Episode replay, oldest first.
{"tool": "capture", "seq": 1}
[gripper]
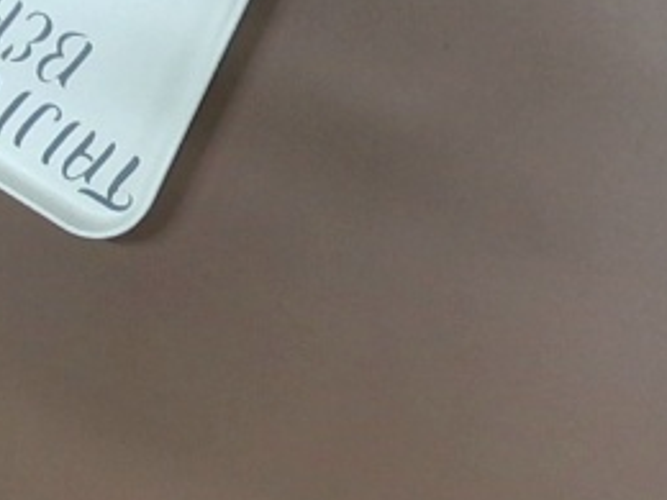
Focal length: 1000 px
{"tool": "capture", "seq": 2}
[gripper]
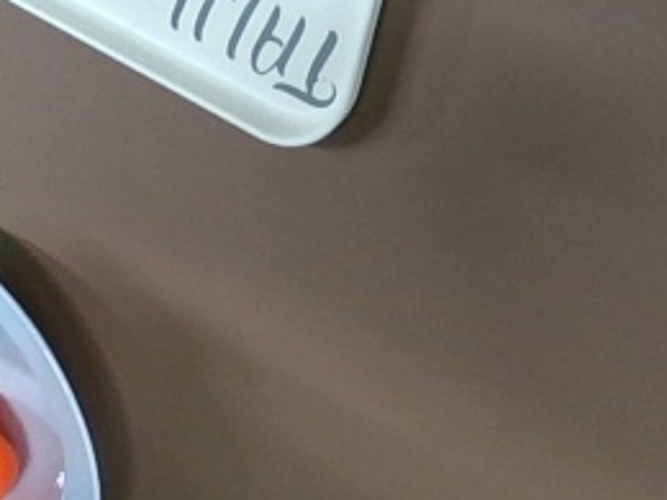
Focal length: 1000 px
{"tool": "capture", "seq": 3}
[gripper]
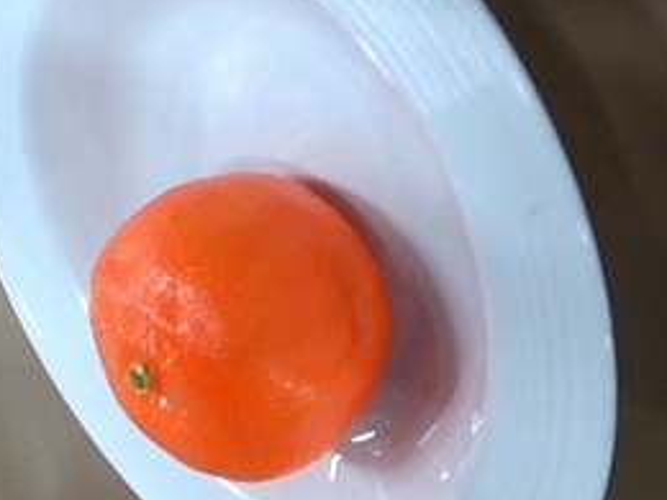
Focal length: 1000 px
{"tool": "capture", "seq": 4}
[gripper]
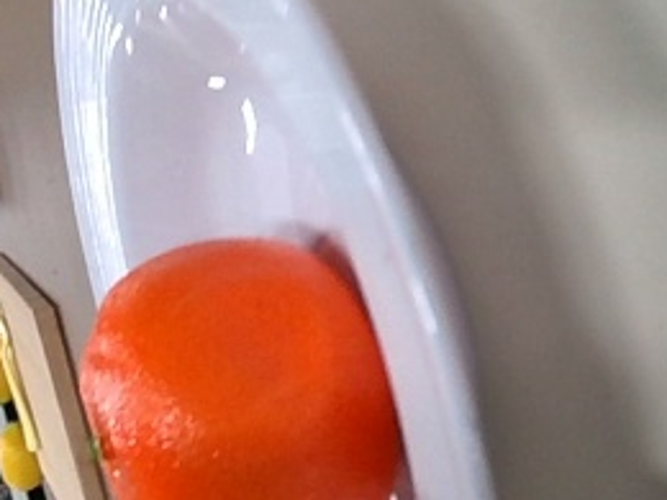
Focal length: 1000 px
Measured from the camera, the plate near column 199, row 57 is 9.5in away.
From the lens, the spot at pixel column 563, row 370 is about 6.4in away.
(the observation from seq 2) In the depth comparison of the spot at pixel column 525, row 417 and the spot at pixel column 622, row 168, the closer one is the spot at pixel column 622, row 168.
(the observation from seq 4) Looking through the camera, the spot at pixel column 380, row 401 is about 7.5in away.
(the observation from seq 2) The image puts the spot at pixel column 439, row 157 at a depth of 13.8in.
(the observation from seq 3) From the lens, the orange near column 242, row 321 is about 8.6in away.
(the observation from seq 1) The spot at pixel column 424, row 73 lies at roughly 17.0in from the camera.
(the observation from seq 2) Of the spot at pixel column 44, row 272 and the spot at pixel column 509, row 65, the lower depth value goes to the spot at pixel column 509, row 65.
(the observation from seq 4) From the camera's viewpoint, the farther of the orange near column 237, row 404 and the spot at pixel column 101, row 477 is the spot at pixel column 101, row 477.
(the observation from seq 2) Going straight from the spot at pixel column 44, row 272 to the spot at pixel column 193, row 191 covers 5.0in.
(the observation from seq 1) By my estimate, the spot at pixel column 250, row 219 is 18.5in from the camera.
